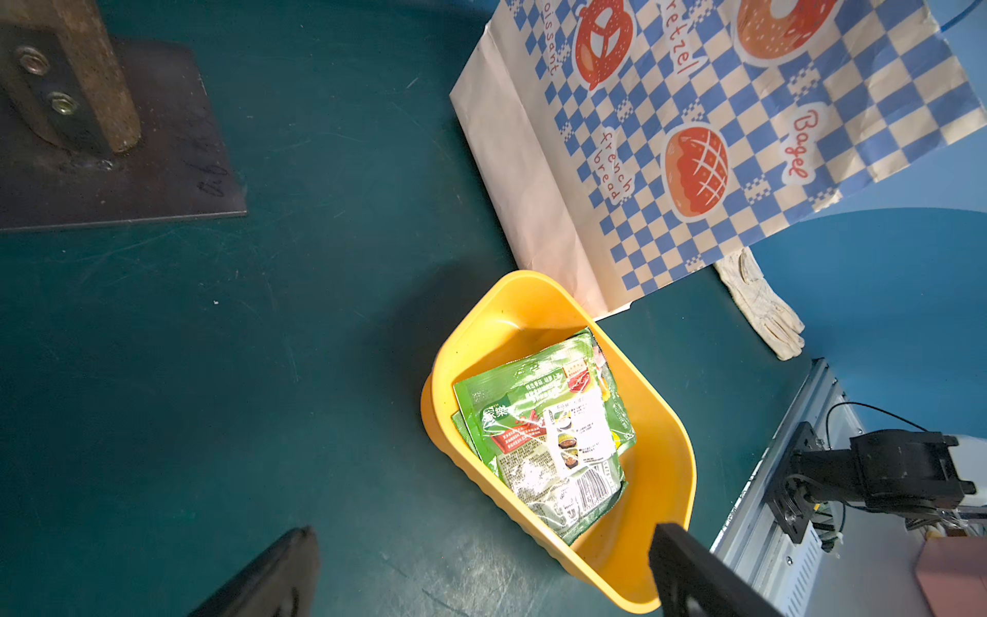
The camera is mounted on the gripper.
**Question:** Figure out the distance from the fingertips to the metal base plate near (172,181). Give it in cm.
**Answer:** Approx. 29.4 centimeters

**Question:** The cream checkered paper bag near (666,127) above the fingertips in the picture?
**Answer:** Yes

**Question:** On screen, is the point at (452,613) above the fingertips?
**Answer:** No

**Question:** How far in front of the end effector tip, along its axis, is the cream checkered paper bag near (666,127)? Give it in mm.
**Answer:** Approx. 205 millimeters

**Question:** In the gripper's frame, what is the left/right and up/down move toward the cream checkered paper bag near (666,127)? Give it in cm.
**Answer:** 12.2 centimeters to the right; 9.5 centimeters up

